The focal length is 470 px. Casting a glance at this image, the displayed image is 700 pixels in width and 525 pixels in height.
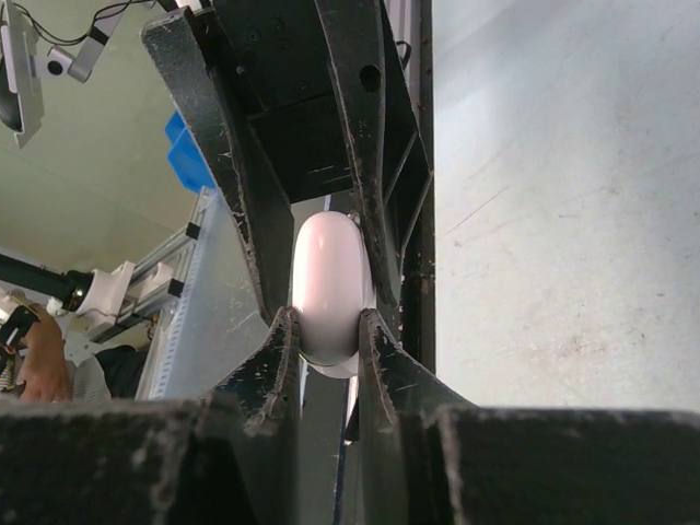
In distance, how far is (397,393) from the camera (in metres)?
0.082

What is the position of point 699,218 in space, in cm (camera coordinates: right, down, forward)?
(20.3, -2.6, 27.8)

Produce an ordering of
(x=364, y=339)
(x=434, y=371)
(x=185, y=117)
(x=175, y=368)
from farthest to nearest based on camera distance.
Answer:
(x=175, y=368)
(x=434, y=371)
(x=185, y=117)
(x=364, y=339)

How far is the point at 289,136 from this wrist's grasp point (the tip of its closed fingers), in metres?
0.094

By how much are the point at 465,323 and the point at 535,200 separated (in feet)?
0.359

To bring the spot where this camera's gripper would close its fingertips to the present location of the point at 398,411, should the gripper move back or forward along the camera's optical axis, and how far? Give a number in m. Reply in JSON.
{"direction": "back", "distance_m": 0.077}

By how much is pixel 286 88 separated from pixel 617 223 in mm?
239

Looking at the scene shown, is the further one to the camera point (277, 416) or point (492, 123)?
point (492, 123)

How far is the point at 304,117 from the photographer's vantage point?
0.200m

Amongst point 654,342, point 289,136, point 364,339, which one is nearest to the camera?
point 364,339

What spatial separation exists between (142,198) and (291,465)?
191.0 centimetres

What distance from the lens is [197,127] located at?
18.0cm

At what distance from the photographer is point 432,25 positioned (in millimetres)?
595

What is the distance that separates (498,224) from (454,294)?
67 millimetres

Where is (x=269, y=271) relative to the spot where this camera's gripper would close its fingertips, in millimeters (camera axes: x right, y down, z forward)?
(-26, -14, 32)

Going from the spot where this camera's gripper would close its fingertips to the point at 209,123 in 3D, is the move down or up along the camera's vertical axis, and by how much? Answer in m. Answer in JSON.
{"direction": "up", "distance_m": 0.071}

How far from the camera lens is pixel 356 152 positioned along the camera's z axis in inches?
6.67

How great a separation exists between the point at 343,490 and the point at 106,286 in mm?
849

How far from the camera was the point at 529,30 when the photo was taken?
45.5 cm

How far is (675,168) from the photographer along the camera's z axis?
30.0 cm

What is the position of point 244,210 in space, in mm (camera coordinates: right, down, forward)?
(-40, -20, 178)

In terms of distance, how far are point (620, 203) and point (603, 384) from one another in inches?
4.76

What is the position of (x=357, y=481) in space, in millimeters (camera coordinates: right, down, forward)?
(5, 175, 374)

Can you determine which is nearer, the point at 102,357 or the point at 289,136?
the point at 289,136

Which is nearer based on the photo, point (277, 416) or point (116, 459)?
point (116, 459)

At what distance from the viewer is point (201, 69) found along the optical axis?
17.1cm

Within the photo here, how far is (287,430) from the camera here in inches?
2.89
